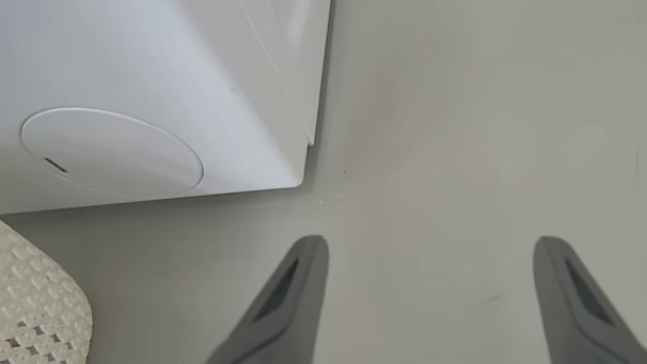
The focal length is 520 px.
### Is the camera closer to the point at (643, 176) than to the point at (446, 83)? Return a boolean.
true

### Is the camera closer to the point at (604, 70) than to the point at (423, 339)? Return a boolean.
false

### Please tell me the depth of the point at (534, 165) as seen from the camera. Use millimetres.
about 345 mm

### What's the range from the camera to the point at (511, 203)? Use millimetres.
about 337 mm

